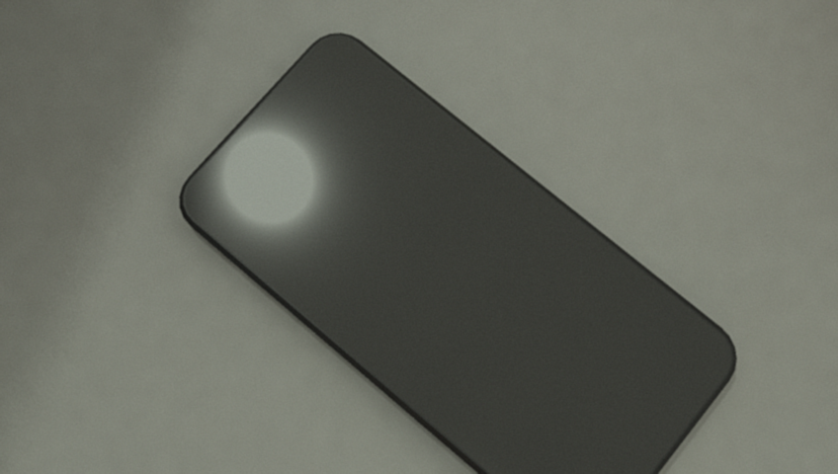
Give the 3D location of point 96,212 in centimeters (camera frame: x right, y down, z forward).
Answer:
(-9.0, -0.7, 26.1)

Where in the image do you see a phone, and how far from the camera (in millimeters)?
(454,275), 249 millimeters

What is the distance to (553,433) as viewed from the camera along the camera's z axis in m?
0.24

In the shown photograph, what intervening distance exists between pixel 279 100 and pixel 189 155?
0.03m

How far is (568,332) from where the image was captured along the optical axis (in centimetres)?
24.5

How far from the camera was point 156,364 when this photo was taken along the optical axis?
252 millimetres

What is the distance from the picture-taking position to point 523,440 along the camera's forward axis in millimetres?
240

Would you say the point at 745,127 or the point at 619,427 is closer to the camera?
the point at 619,427

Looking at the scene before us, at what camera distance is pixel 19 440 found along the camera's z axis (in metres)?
0.25

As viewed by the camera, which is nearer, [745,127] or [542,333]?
[542,333]

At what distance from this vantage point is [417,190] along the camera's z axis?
0.832 ft

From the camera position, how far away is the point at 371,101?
0.26m

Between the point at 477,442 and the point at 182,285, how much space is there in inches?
3.58

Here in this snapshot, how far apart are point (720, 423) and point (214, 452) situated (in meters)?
0.14

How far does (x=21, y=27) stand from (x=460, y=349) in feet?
0.52

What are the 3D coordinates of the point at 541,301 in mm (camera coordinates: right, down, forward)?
(32, 17, 247)

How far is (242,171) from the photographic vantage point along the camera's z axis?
0.26 m
